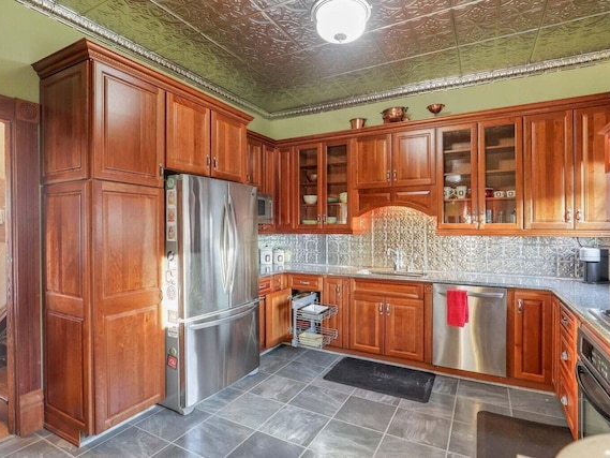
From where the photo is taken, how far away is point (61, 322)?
87.5 inches

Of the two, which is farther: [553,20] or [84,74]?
[553,20]

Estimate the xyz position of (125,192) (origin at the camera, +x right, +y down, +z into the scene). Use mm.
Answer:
(-1155, -235, 2237)

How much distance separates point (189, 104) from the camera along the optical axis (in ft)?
8.70

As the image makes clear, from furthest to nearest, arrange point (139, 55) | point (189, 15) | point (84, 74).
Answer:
point (139, 55) > point (189, 15) > point (84, 74)

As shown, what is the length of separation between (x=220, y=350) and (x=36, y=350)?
3.93 ft

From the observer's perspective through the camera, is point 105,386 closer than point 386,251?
Yes

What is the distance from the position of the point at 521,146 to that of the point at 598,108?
59cm

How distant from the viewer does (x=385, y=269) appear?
389 centimetres

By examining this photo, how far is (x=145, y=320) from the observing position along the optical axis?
7.82ft

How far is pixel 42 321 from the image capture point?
233 cm

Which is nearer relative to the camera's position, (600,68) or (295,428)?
(295,428)

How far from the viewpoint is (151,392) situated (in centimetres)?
243

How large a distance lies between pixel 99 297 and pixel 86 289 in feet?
0.29

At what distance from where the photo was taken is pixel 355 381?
3.02 m

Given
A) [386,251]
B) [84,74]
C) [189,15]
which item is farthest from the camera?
[386,251]

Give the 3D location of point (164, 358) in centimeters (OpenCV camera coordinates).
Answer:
(-102, 94, 252)

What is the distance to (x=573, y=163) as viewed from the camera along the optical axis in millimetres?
2898

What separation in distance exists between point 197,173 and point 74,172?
0.84 m

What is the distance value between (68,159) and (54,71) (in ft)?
1.93

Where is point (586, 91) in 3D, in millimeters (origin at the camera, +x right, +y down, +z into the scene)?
(2506, -1219, 3086)

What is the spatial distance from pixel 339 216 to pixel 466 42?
199 centimetres

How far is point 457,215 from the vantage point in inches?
132
